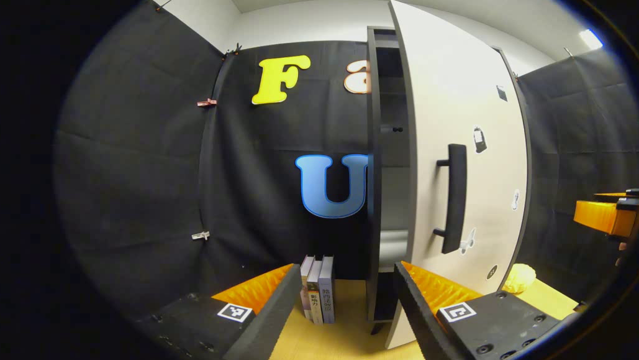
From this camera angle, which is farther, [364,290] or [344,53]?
[344,53]

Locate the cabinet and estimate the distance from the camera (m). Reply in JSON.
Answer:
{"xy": [376, 194], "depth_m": 0.354}

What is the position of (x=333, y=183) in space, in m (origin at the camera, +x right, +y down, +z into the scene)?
(0.059, 0.015, 0.822)

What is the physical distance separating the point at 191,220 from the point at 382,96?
0.99m

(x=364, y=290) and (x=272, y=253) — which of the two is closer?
(x=364, y=290)

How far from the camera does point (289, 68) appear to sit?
0.84 m

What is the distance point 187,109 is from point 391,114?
88.0 centimetres

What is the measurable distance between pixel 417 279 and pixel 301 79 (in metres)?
0.97

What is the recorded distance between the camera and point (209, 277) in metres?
0.78

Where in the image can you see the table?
(329, 342)

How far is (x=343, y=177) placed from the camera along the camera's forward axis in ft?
2.68

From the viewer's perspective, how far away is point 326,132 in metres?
0.82

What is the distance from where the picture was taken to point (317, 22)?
83.4 cm

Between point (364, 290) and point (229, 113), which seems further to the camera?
point (229, 113)

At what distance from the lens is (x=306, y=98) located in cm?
83.3

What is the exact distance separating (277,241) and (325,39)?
1205 millimetres

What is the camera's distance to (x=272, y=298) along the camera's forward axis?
0.09 meters

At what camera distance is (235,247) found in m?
0.89

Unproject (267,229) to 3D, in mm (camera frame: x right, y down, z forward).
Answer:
(-242, 257, 863)
